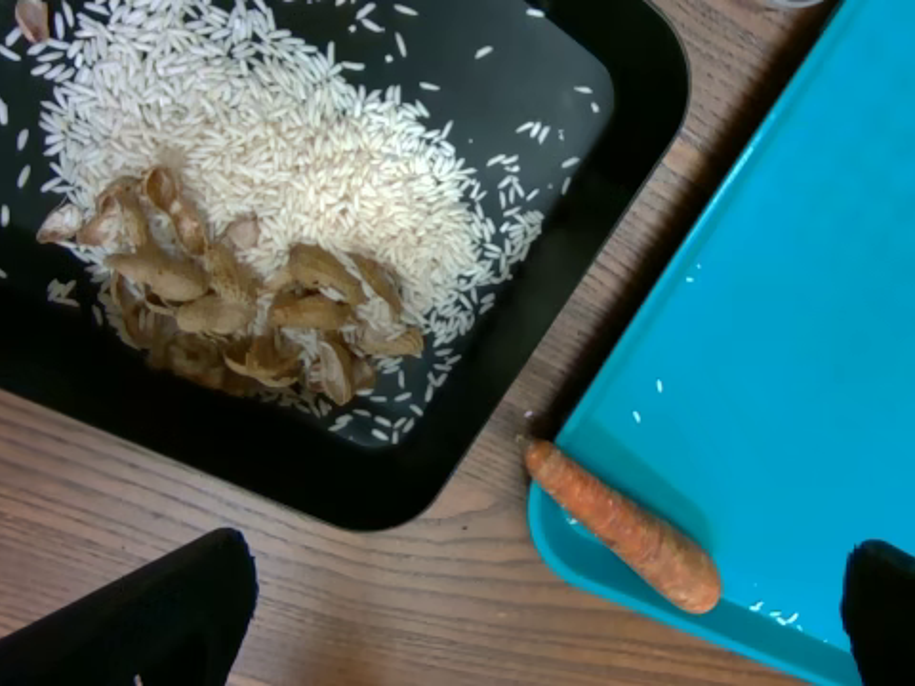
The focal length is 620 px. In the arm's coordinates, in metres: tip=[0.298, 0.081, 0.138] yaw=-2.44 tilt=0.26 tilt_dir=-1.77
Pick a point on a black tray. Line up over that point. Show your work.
Black tray: pixel (21, 342)
Where the gripper would land: (468, 323)
Error right in the picture: about -0.141 m
Error up in the picture: about 0.002 m
Picture right, in the arm's axes = (cos(yaw), sin(yaw)) = (cos(-2.44), sin(-2.44)) = (-0.764, -0.645)
Picture up, in the arm's axes = (-sin(yaw), cos(yaw)) = (0.645, -0.764)
Move = error right * picture right + error up * picture up = -0.141 * (-0.764, -0.645) + 0.002 * (0.645, -0.764) = (0.109, 0.089) m
New position = tip + move = (0.298, 0.081) + (0.109, 0.089) = (0.407, 0.170) m
Distance to move = sqrt(0.109^2 + 0.089^2) = 0.141 m
Lined up before moving (within 0.02 m)? 0.141 >= 0.02, so no
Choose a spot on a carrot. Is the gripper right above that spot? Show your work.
Carrot: pixel (670, 561)
Where the gripper would land: (468, 323)
Error right in the picture: about 0.076 m
Error up in the picture: about -0.094 m
Picture right, in the arm's axes = (cos(yaw), sin(yaw)) = (cos(-2.44), sin(-2.44)) = (-0.764, -0.645)
Picture up, in the arm's axes = (-sin(yaw), cos(yaw)) = (0.645, -0.764)
Move = error right * picture right + error up * picture up = 0.076 * (-0.764, -0.645) + (-0.094) * (0.645, -0.764) = (-0.119, 0.023) m
New position = tip + move = (0.298, 0.081) + (-0.119, 0.023) = (0.179, 0.104) m
Distance to move = sqrt((-0.119)^2 + 0.023^2) = 0.121 m
Lined up (within 0.02 m)? 0.121 >= 0.02, so no
